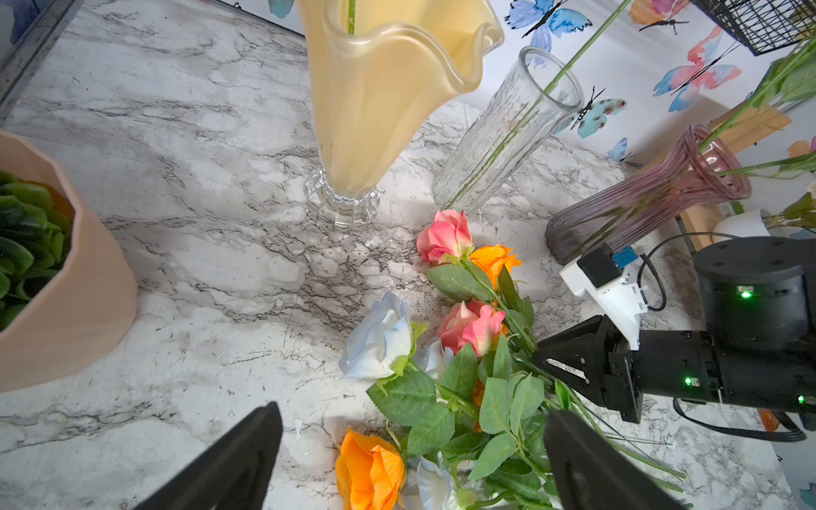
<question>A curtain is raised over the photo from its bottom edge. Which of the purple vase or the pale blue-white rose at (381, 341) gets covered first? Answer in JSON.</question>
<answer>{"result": "the pale blue-white rose"}</answer>
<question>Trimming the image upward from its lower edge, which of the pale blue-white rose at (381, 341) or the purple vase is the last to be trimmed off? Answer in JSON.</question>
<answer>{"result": "the purple vase"}</answer>
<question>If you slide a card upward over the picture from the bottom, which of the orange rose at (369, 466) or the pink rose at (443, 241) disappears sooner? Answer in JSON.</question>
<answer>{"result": "the orange rose"}</answer>
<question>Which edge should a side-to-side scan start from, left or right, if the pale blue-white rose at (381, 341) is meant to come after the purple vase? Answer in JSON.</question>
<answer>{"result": "right"}</answer>
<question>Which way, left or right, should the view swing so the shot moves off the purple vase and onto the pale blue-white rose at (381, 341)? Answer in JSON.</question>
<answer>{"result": "left"}</answer>
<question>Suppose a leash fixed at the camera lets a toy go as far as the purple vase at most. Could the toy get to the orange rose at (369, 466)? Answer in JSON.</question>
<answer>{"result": "yes"}</answer>
